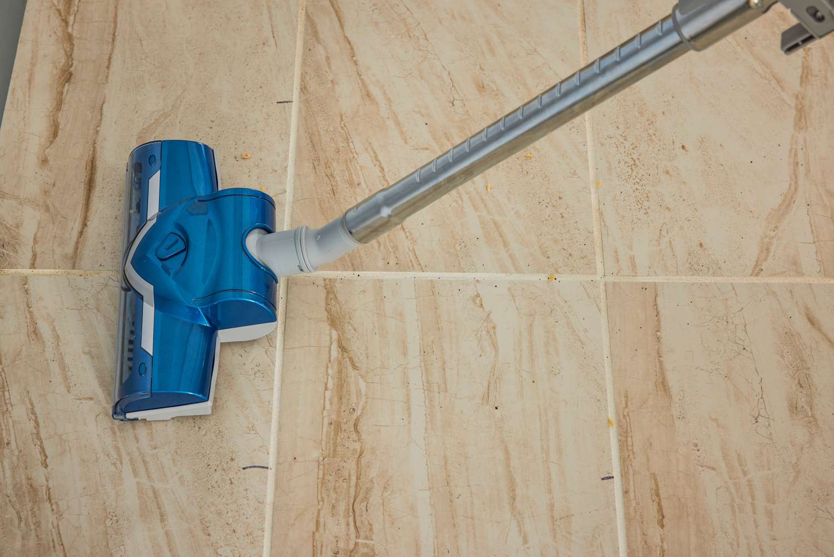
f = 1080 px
> Check whether the distance from the camera to the blue plastic housing exceeds 200 centimeters. (yes/no)
no
> What's the z-distance of the vacuum neck connector from the camera in cm?
94.8
> distance from camera to point (218, 448) in cm?
101.4
